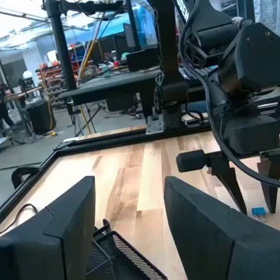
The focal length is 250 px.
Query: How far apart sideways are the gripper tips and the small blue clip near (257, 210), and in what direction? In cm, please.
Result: right by 19.7 centimeters
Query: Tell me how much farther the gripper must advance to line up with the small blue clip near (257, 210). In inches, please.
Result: 7.7 inches
